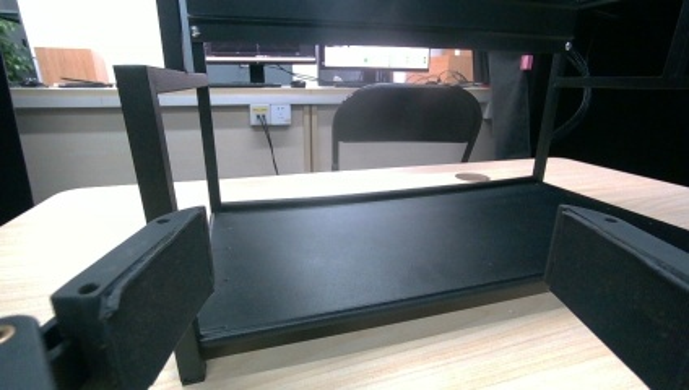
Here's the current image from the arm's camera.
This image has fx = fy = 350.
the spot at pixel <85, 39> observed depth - 2.79 metres
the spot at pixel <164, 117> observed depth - 1.40 metres
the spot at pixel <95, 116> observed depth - 1.32 metres
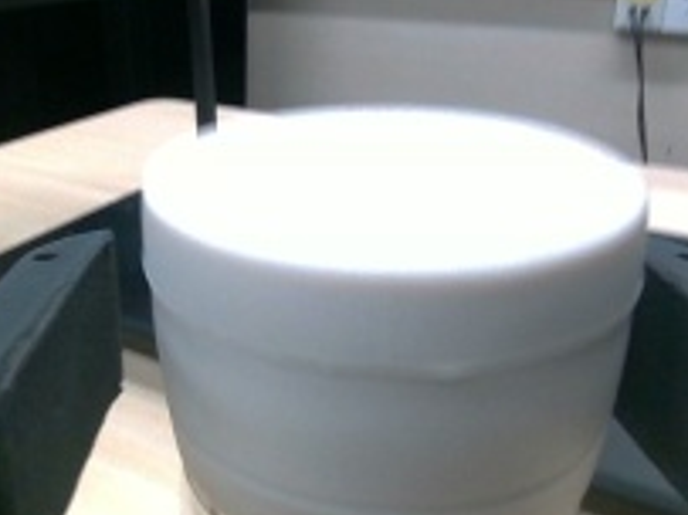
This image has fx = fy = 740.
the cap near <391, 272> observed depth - 0.08 metres
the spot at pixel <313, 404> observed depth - 0.08 metres
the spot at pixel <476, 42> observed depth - 1.63 metres
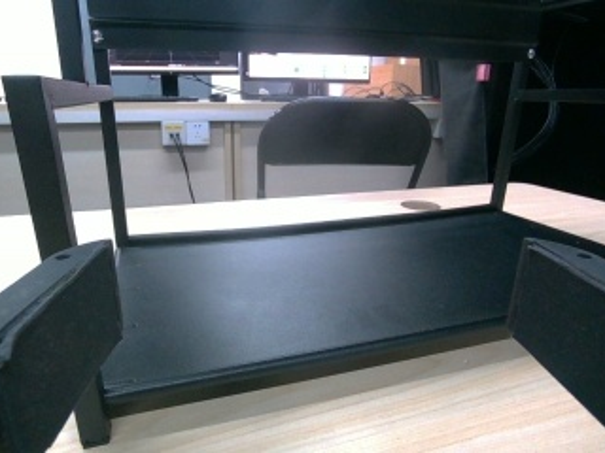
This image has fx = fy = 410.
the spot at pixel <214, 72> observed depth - 1.80 metres
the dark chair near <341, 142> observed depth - 1.08 metres
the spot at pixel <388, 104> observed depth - 1.05 metres
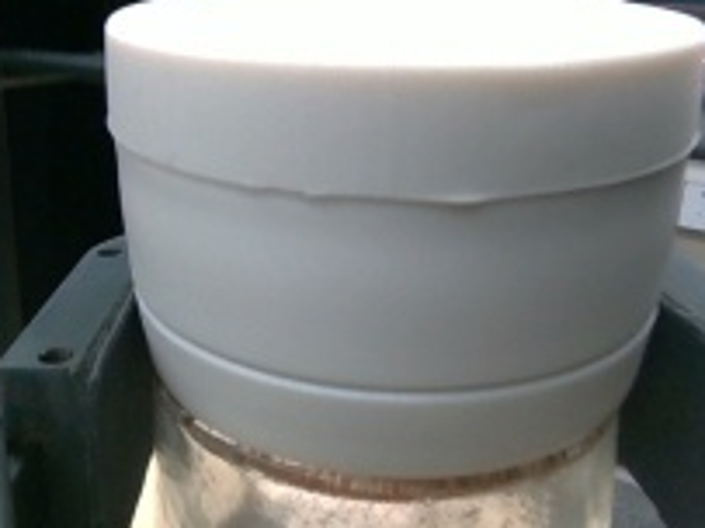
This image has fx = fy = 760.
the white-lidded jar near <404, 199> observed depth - 0.06 metres
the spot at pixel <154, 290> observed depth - 0.07 metres
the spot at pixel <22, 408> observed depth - 0.07 metres
